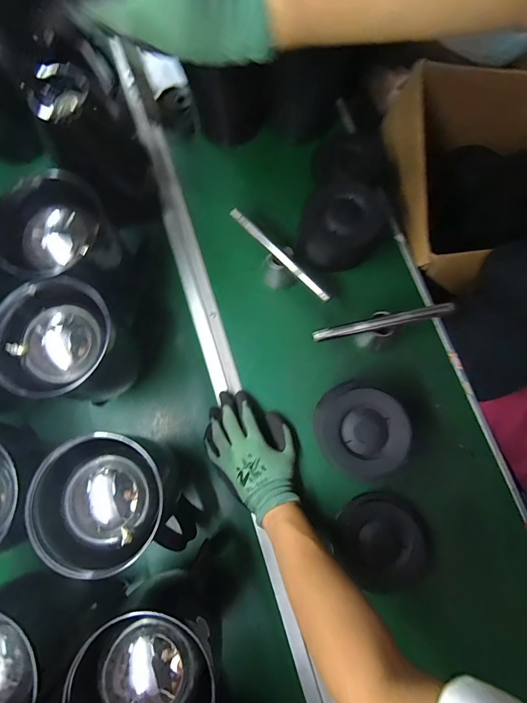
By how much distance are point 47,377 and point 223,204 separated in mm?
383

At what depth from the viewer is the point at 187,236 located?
597 mm

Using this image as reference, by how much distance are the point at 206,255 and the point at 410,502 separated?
1.625 feet

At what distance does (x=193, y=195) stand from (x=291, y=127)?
208 mm

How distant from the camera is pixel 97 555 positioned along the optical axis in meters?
0.359

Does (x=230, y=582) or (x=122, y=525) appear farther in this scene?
(x=230, y=582)

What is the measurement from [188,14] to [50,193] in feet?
0.892

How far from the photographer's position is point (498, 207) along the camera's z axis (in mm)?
840

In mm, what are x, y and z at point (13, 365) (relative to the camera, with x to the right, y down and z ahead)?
(-286, 15, 404)

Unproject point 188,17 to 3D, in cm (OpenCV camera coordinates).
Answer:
(-5.0, -22.1, 23.4)

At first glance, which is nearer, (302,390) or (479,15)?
(479,15)

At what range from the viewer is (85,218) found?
44.1cm

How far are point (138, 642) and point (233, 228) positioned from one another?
554mm

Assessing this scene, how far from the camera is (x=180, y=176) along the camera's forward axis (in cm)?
62.4

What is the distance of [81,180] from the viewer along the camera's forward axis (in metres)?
0.437

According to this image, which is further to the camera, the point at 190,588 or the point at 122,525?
the point at 190,588

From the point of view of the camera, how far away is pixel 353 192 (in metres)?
0.531

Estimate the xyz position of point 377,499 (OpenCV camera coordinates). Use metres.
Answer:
(0.162, 0.210, 0.501)

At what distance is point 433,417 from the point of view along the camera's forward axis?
0.544 meters

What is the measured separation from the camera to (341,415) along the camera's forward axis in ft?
1.513

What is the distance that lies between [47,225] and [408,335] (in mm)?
538

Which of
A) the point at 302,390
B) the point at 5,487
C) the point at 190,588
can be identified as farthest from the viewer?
the point at 302,390

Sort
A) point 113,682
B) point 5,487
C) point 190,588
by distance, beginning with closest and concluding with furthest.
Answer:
point 113,682 < point 5,487 < point 190,588
